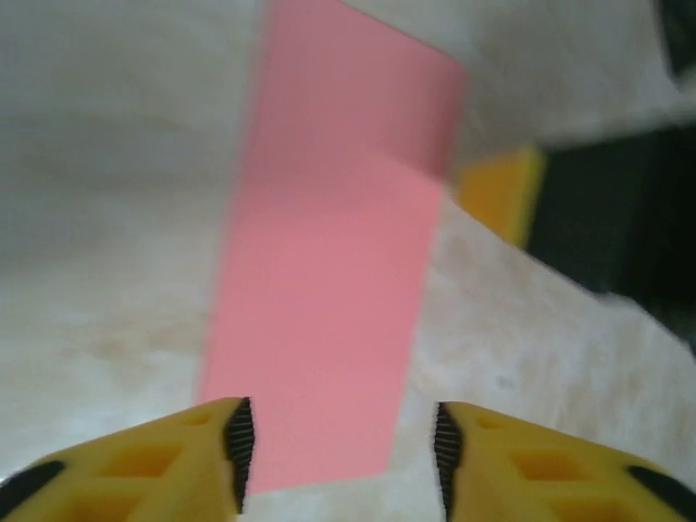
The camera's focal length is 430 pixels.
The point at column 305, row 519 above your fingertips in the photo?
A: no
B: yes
A: no
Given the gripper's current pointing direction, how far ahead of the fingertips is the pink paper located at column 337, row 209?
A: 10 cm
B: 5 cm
A: 10 cm
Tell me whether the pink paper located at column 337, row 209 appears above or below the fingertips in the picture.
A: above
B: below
A: above
